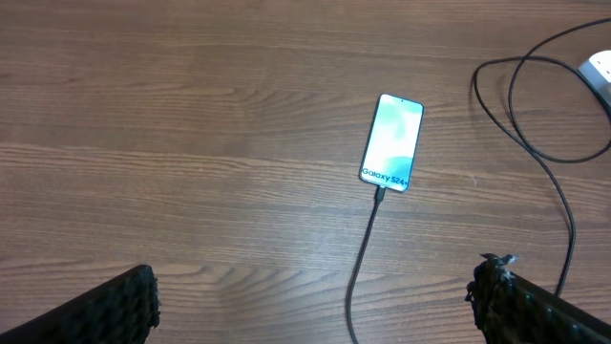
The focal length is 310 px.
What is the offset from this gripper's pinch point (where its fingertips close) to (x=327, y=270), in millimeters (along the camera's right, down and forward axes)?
(31, 103, 337)

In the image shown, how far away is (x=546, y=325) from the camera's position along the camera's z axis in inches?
2.66

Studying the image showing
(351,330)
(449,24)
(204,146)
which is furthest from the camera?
(449,24)

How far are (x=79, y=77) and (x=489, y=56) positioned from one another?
28.11 inches

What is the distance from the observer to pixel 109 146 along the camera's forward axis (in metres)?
0.472

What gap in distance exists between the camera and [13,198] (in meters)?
0.440

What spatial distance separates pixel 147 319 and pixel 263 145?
1.332ft

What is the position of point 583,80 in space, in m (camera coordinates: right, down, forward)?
(0.503, -0.166, 0.557)

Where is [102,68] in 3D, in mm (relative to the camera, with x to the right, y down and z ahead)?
(-341, -174, 514)

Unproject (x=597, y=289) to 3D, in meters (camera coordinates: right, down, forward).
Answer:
(0.418, 0.168, 0.443)

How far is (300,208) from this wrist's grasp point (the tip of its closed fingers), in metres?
0.363

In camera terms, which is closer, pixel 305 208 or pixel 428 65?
pixel 305 208

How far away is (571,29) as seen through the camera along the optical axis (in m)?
0.595

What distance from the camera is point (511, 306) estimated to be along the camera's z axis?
7.8cm

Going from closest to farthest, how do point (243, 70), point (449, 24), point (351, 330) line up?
point (351, 330)
point (243, 70)
point (449, 24)

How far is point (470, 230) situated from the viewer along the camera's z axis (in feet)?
1.511

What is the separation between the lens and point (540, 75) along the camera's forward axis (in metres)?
0.557

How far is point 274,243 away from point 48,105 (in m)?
0.422

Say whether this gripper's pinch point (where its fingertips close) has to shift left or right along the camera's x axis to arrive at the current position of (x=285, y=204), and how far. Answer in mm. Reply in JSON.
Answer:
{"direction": "left", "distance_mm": 29}

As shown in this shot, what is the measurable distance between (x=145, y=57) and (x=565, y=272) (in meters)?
0.738

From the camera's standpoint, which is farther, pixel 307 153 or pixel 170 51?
pixel 170 51

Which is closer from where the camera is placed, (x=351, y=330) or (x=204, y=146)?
(x=351, y=330)

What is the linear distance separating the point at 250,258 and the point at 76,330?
1.252 ft

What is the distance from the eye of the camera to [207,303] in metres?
0.411

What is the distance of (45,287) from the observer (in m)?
0.407

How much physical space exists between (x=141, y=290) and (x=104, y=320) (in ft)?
0.052

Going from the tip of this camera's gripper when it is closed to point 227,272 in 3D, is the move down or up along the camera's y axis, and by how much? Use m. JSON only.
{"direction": "down", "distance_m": 0.104}
